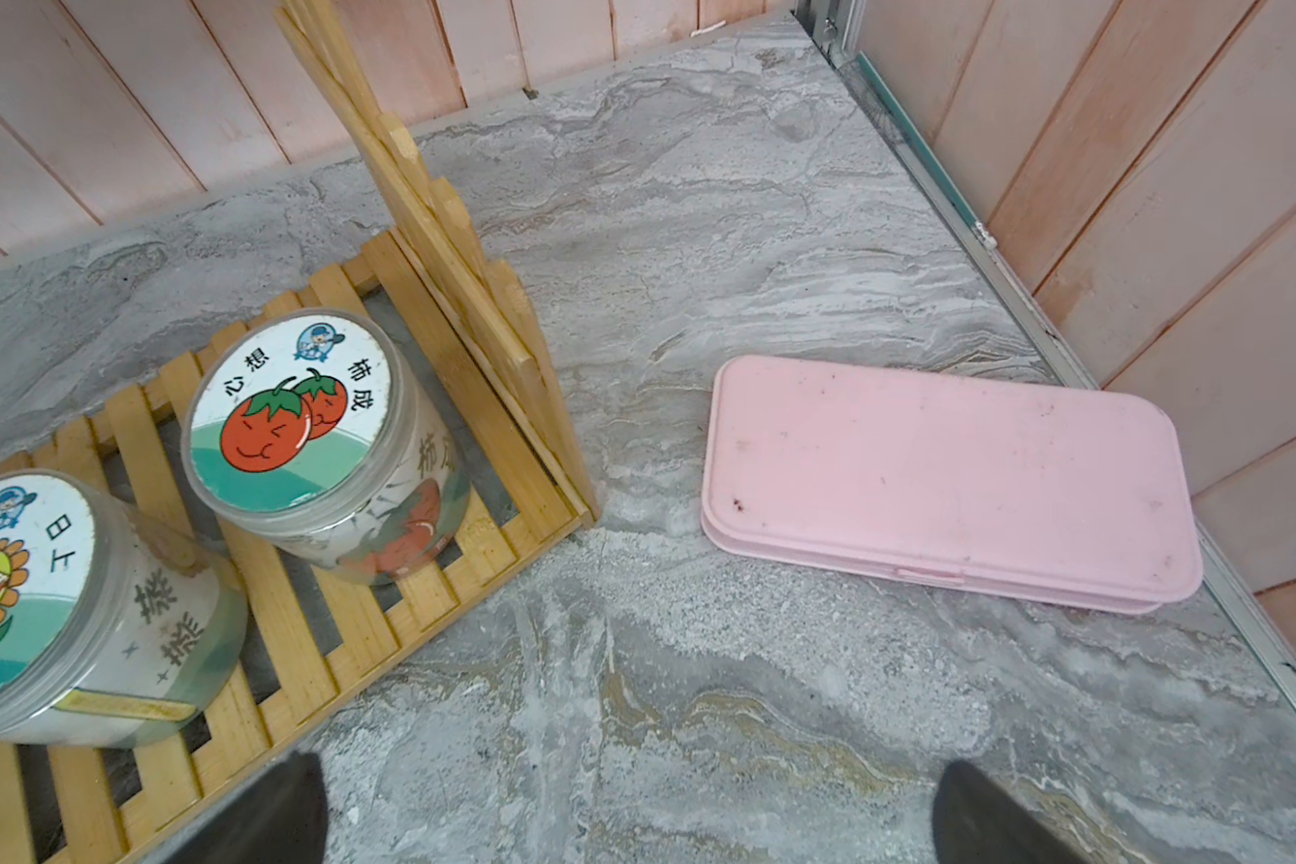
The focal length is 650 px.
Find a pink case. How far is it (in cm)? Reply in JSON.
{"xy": [1016, 490], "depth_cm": 28.7}
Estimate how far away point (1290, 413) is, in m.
0.290
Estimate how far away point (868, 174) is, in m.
0.416
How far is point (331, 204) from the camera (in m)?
0.447
